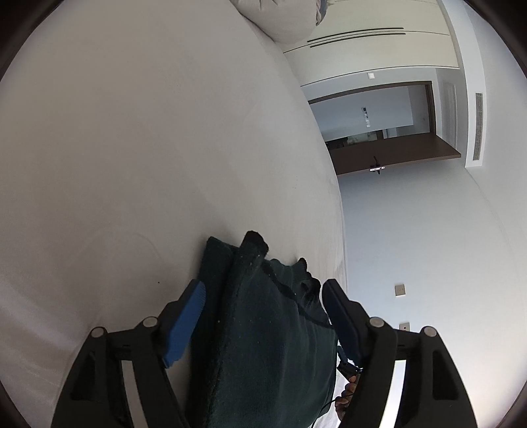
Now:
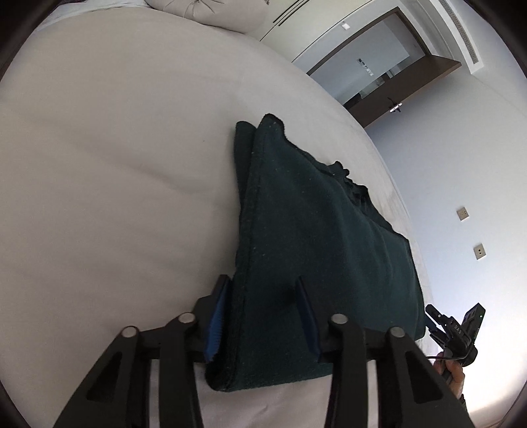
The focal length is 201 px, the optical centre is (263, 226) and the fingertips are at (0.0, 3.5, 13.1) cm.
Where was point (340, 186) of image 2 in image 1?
[295, 304]
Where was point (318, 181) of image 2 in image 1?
[278, 321]
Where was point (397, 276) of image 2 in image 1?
[316, 379]
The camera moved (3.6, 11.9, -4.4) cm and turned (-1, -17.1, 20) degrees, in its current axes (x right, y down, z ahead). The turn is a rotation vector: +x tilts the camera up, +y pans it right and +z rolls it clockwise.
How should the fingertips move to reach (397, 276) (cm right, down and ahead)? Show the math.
Same point in image 1: (316, 379)
Lens distortion: too large to triangulate
Depth ≈ 26.7 cm
Right of the camera ≈ 21.8 cm
Down from the camera ≈ 8.0 cm
From the fingertips = (right, down, depth) − fingertips = (21.8, 8.0, 26.7) − (0.0, 3.5, 13.1) = (21.8, 4.5, 13.6) cm
Between the fingers? no
